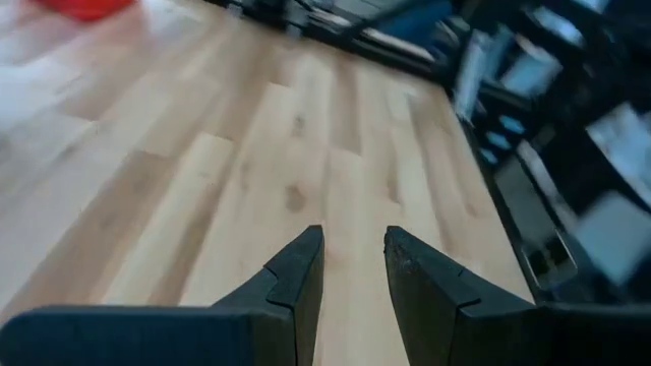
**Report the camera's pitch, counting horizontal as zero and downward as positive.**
41°

